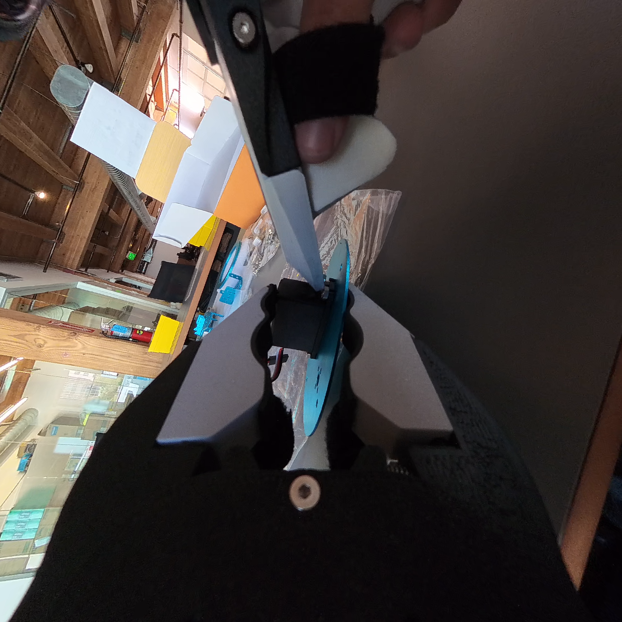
How far is the silver air duct located at (69, 89) from me, looking through this camera? Measure in feet. Tell me briefly.
Answer: Somewhere near 10.5 ft.
Measure the straight-line distance from the silver air duct located at (69, 89) to the point at (309, 388). Measure in feet. Tell me briefly.
Answer: I'd say 16.7 ft.
Depth estimate for the point at (23, 504), please. Measure in feet. Tell me briefly.
Answer: 11.1 ft from the camera.
Distance between the point at (81, 413) and the point at (137, 378) please
Measure in feet. Tell me briefly.
Answer: It's about 2.6 ft.
please estimate depth for the point at (472, 165)
Measure in feet. Tell me briefly.
Answer: I'd estimate 0.5 ft.
the depth at the point at (309, 388)? Measure in feet. Tell me briefly.
Answer: Estimated at 0.5 ft.
the depth at the point at (382, 217)? Measure in feet. Tell me briefly.
Answer: It's roughly 0.6 ft from the lens.
Estimate the camera's range to the point at (81, 413). Measure in feet. Tell me briefly.
Answer: About 11.8 ft.
